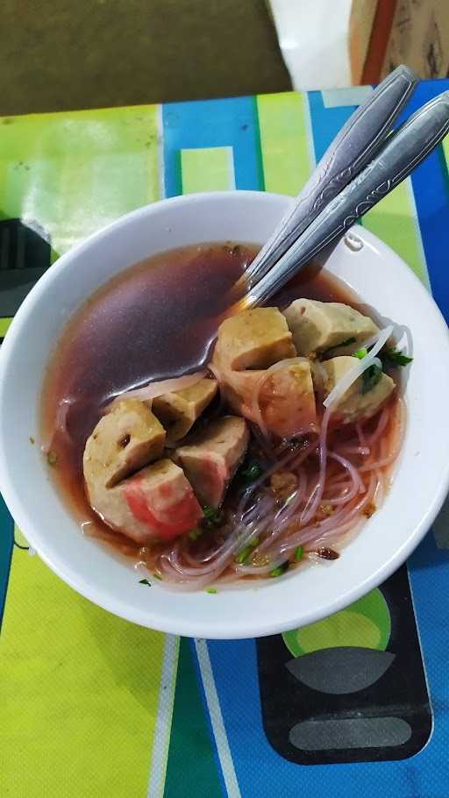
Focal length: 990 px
<question>How far apart, point to point, are point (45, 420) and the metal spoon at (338, 166)? (Unit: centimeters)</question>
<answer>Straight line: 14.3 cm.</answer>
<question>Estimate depth: the metal spoon at (338, 166). (Unit: centimeters)</question>
<answer>Roughly 36.1 cm.</answer>
<question>What's the straight distance from point (225, 556) over to point (281, 342)? (Unit: centimeters)</question>
<answer>The distance is about 8.0 cm.</answer>
<question>How far is point (139, 289) from me, looking through this camera? (Unit: centimeters)</question>
<answer>The depth is 40.0 cm.</answer>
<question>depth of point (45, 420)
(Unit: centimeters)</question>
<answer>I'd estimate 37.3 cm.</answer>
